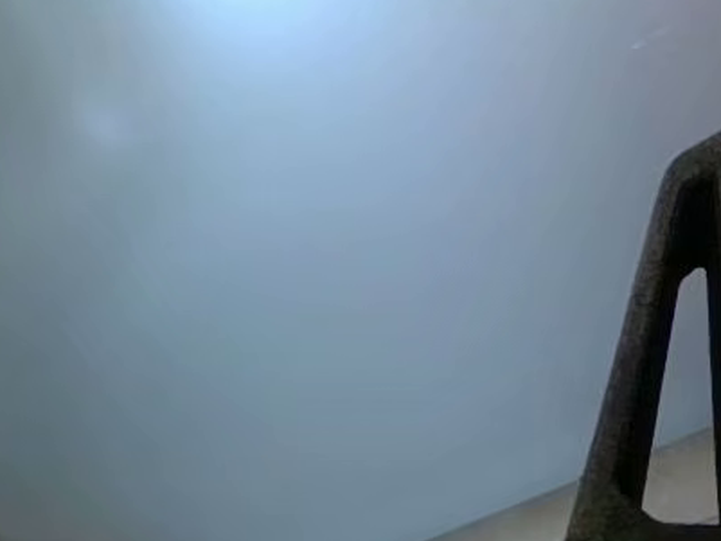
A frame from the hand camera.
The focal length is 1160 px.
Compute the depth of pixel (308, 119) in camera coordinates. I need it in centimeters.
Close to 70.5 centimeters.
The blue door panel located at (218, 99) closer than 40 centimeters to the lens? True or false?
false
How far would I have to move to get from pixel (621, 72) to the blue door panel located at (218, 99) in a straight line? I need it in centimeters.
About 25.2 centimeters apart.
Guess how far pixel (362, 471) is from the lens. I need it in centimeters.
About 95.0 centimeters from the camera.
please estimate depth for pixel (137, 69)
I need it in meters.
0.659 meters, roughly.
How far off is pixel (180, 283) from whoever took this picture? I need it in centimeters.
Depth: 76.6 centimeters.
